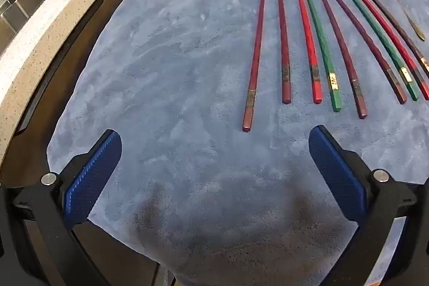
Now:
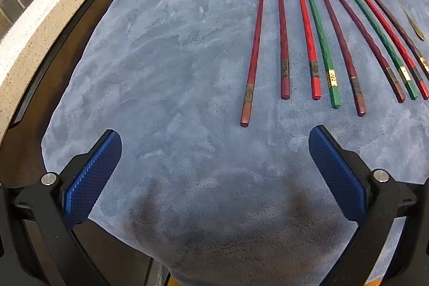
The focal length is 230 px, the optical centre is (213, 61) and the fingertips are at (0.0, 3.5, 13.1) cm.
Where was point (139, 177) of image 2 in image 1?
[143, 182]
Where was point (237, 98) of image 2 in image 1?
[239, 103]
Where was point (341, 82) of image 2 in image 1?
[342, 85]
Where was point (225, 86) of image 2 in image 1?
[227, 91]
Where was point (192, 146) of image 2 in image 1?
[195, 151]
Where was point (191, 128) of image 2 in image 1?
[194, 133]
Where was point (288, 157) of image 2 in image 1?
[290, 160]
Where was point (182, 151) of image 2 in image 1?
[185, 156]
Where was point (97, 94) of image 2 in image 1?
[101, 101]
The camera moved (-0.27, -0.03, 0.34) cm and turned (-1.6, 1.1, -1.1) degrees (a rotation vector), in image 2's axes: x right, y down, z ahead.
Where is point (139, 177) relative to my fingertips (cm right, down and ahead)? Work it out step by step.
Same point in image 1: (143, 182)
Lens distortion: too large to triangulate
Depth by eye ≈ 17.6 cm
Right of the camera ≈ -6.5 cm
Down from the camera ≈ 10.2 cm
From the fingertips = (right, down, depth) - fingertips = (-6.5, 10.2, 17.6) - (0.0, 3.5, 13.1) = (-6.5, 6.7, 4.5) cm
Would the fingertips close on that exact spot? no
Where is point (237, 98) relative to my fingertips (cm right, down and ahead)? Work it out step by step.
Same point in image 1: (239, 103)
Lens distortion: small
Without the rotation = (239, 103) rotated by (1.6, -1.1, 1.1) degrees = (234, 97)
Disparity in x = 234 - 237 = -3 px, too small to triangulate
Depth by eye ≈ 20.9 cm
Right of the camera = (x - centre x) * depth / focal length = (237 - 213) * 20.9 / 230 = 2.2 cm
Down from the camera = (y - centre y) * depth / focal length = (98 - 61) * 20.9 / 230 = 3.4 cm
From the fingertips = (right, down, depth) - fingertips = (2.2, 3.4, 20.9) - (0.0, 3.5, 13.1) = (2.2, -0.1, 7.8) cm
Would the fingertips close on that exact spot? no
